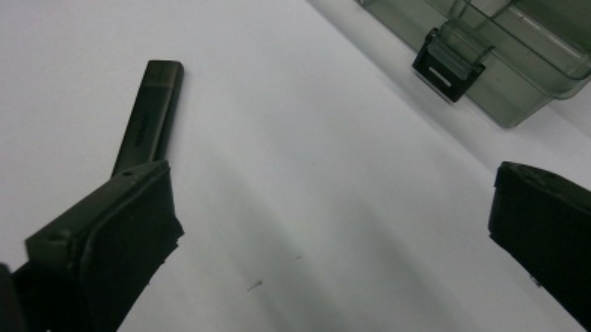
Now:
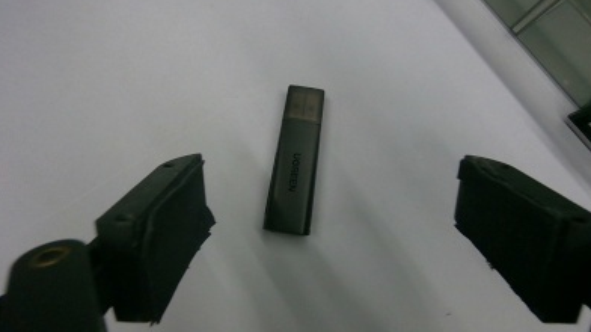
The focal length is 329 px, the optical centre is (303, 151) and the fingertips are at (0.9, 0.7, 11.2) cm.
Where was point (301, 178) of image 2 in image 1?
[149, 134]
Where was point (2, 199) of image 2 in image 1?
out of view
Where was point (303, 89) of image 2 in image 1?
[161, 62]
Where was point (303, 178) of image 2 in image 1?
[152, 135]
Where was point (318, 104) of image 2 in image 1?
[175, 74]
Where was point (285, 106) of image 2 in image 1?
[143, 78]
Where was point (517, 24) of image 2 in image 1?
out of view
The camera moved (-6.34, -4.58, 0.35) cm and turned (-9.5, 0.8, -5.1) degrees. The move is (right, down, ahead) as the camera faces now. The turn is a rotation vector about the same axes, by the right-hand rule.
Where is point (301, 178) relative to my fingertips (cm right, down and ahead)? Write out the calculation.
Match in image 1: (149, 134)
Lens distortion: small
Without the rotation = (149, 134) rotated by (9.5, -0.8, 5.1) degrees = (144, 64)
Shift in x = 144 − 301 = -157 px
Pixels from centre = 144 − 303 = -159 px
Depth = (focal length × move right − pixels from centre × move ahead) / shift = (329 × (-6.34) − (-159) × 0.35) / (-157) = (-2085.86 − (-55.65)) / (-157) = -2030.21 / (-157) = 12.9 cm
Right of the camera = (x − centre x) × depth / focal length = (301 − 303) × 12.9 / 329 = -0.1 cm
Down from the camera = (y − centre y) × depth / focal length = (178 − 151) × 12.9 / 329 = 1.1 cm
From the fingertips = (right, down, depth) − fingertips = (-0.1, 1.1, 12.9) − (0.9, 0.7, 11.2) = (-1.0, 0.4, 1.7) cm
Between the fingers? maybe
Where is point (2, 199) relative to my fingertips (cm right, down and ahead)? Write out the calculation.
Match in image 1: out of view, so can't triangulate
Estimated depth ≈ 13.1 cm
Right of the camera = (x − centre x) × depth / focal length = (2 − 303) × 13.1 / 329 = -12.0 cm
Down from the camera = (y − centre y) × depth / focal length = (199 − 151) × 13.1 / 329 = 1.9 cm
From the fingertips = (right, down, depth) − fingertips = (-12.0, 1.9, 13.1) − (0.9, 0.7, 11.2) = (-12.9, 1.2, 1.9) cm
Between the fingers? no
